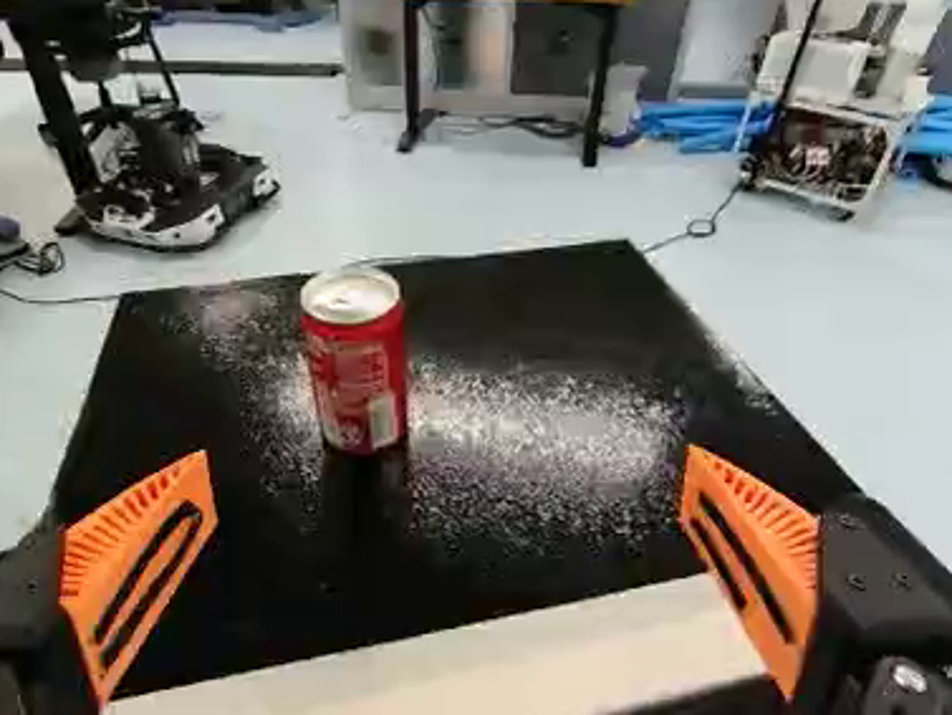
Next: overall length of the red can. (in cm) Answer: 11.5 centimeters
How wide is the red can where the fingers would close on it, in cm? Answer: 5.4 centimeters
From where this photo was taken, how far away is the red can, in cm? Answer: 33.1 centimeters
